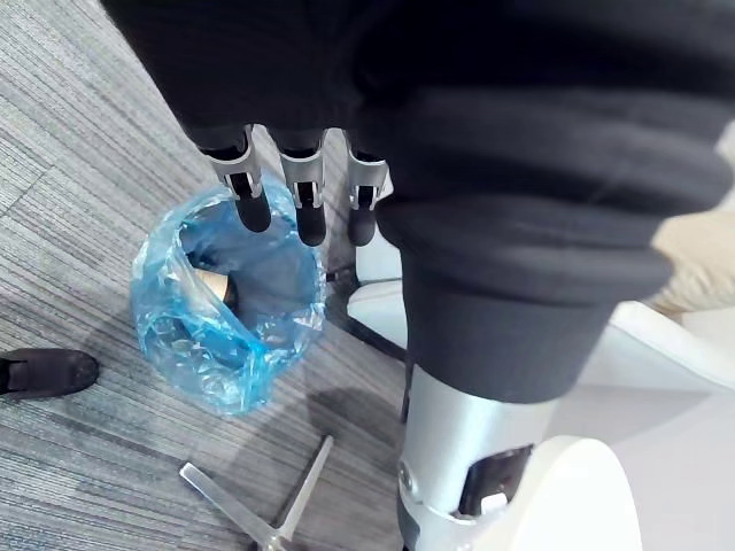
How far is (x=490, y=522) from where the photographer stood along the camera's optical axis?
9.9cm

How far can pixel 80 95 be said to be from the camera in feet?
1.726

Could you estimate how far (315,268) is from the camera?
520 mm

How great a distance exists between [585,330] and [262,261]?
545mm

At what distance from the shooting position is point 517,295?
61mm

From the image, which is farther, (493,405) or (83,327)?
(83,327)

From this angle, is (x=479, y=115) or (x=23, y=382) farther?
(x=23, y=382)

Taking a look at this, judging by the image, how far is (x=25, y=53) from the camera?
484mm

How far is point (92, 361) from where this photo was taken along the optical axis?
518 millimetres

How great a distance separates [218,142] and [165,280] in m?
0.299

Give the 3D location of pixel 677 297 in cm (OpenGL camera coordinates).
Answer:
(52.5, -1.9, -60.0)

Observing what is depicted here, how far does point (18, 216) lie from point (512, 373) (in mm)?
665

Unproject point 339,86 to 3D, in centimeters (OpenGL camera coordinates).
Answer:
(-0.6, 3.6, -6.2)

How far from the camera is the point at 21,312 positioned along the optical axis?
0.470 meters

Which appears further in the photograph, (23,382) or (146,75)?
(146,75)

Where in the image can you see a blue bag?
(230, 311)

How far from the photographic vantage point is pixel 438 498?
94mm

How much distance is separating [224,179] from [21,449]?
1.934 ft
